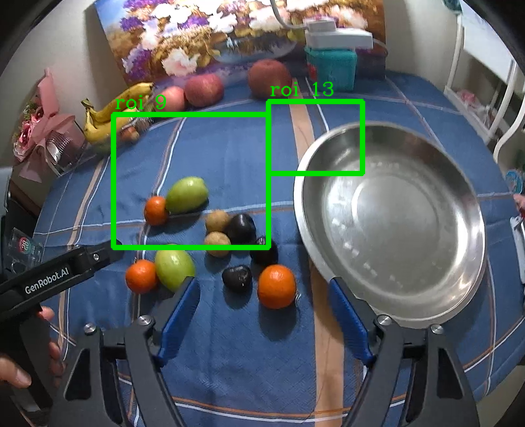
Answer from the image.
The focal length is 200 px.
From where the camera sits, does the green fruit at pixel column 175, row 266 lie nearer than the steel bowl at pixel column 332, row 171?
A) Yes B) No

A

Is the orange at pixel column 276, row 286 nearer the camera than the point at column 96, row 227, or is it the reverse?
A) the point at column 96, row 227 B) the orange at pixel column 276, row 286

B

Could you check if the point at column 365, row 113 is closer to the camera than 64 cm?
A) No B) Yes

B

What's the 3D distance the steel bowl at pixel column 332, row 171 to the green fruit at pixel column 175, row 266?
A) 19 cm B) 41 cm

A

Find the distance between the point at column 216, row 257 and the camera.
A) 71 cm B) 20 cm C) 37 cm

B

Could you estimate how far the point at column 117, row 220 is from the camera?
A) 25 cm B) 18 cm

A

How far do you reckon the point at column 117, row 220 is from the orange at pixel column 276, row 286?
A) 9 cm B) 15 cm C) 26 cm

C

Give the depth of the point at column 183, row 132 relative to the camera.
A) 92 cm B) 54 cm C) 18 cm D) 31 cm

D

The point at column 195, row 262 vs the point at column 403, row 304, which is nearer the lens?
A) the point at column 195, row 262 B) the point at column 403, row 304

B

